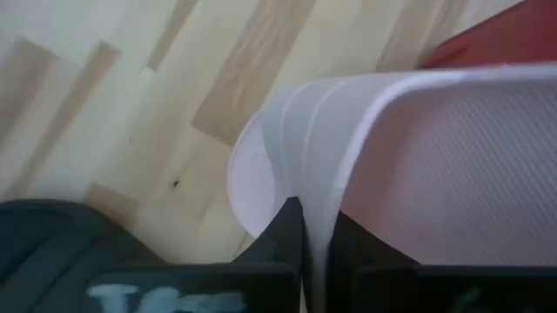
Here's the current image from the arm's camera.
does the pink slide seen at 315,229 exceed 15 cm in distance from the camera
no
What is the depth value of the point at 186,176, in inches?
9.4
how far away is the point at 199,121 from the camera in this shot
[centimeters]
24.3
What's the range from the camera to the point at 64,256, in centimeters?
17.2
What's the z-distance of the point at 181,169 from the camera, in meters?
0.239
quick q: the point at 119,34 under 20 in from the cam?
yes
